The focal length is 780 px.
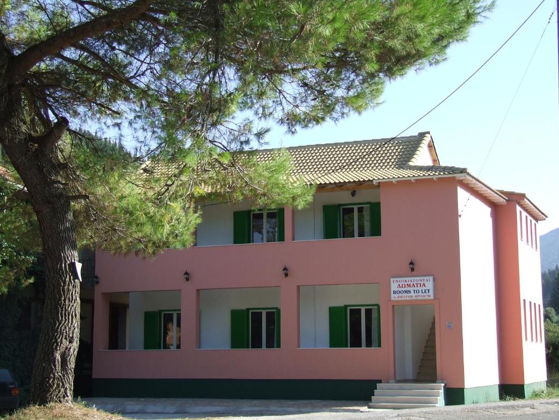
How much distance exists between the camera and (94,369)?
78.7ft

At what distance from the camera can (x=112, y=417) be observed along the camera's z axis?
41.1 ft

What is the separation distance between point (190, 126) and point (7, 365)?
14097mm

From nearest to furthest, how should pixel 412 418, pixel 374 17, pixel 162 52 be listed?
pixel 374 17 < pixel 162 52 < pixel 412 418

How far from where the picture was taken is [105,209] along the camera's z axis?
14172 mm

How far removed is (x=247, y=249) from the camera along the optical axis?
22750mm

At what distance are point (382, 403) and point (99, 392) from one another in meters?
9.09

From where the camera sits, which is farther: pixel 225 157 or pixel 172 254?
pixel 172 254

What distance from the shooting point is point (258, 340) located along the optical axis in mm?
23938

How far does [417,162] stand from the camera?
913 inches

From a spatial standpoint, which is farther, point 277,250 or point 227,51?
point 277,250

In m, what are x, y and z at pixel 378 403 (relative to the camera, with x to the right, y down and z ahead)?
(2.47, 4.84, 19.67)

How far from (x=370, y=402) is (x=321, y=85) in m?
9.82

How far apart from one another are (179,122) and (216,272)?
1123 centimetres

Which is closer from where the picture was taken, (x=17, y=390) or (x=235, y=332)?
(x=17, y=390)

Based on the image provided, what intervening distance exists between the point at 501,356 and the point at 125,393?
37.1ft

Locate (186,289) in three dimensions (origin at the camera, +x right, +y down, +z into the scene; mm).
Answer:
(-2749, 2346, 23156)

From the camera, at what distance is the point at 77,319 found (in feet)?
41.6

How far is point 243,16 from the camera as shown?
11.2 metres

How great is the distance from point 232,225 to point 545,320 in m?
37.8

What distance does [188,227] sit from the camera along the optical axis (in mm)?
13922

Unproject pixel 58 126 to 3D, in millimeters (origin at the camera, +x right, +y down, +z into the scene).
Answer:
(-3791, -1435, 13430)

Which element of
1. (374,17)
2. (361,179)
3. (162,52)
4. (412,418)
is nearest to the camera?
(374,17)
